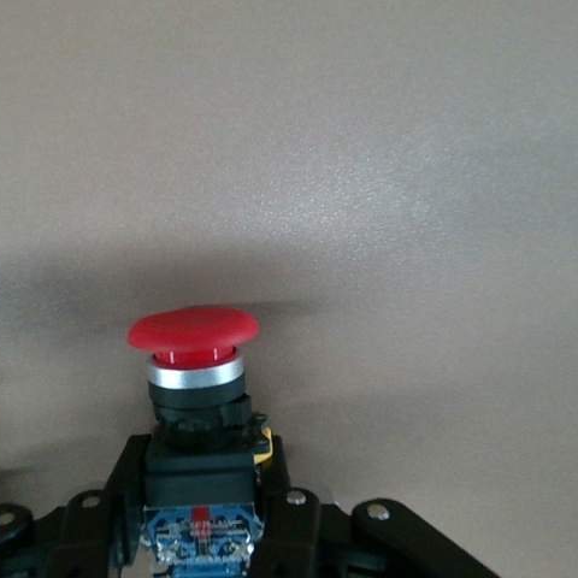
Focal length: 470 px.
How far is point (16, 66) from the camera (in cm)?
16.1
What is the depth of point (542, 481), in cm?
16.7
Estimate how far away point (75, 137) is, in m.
0.162
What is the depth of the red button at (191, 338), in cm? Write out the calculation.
Real span ≈ 4.0 cm
Edge pixels: (128, 338), (253, 338)
Span in the image = 253 - 128 = 125 px
Distance = focal length * real span / span in the image = 470 * 4.0 / 125 = 15.0 cm
